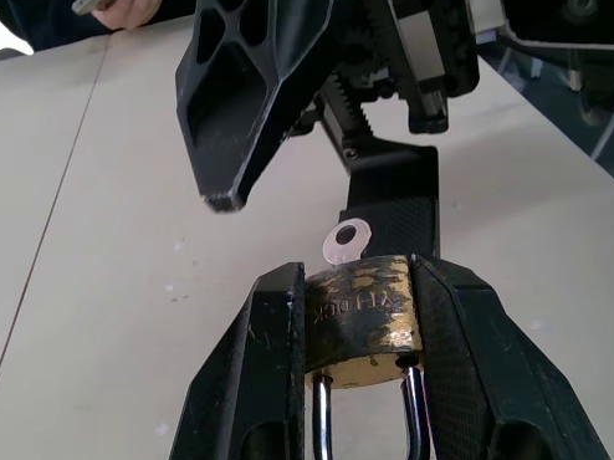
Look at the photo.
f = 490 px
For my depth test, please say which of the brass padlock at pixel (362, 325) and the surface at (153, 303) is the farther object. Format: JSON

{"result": "surface at (153, 303)"}

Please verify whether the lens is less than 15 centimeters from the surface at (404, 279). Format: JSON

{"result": true}

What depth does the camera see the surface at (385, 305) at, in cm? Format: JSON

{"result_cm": 8.9}

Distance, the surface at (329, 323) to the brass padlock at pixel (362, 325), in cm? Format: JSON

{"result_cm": 0.6}

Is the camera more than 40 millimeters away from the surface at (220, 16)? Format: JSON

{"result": true}

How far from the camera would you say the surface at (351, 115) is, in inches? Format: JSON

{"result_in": 5.9}

